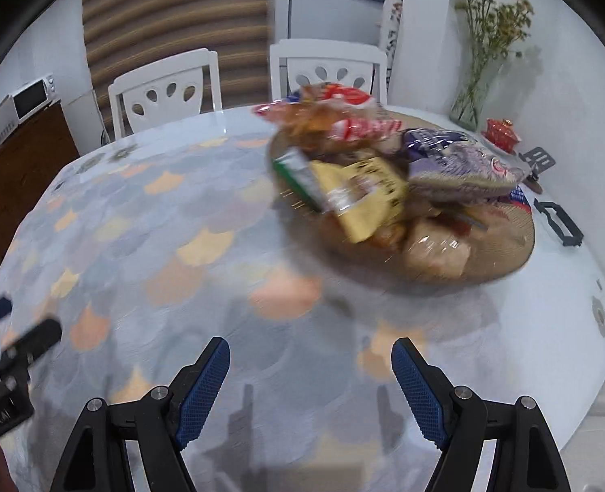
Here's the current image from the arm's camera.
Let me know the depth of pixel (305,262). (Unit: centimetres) About 21 centimetres from the camera.
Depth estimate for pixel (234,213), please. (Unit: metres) Its depth is about 0.25 metres.
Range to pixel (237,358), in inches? Pixel (237,358) sits about 6 inches away.
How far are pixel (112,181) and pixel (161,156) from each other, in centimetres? roughly 9 centimetres
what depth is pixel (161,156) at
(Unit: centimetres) It's 36 centimetres away.
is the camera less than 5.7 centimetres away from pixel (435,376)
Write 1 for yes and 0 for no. 0
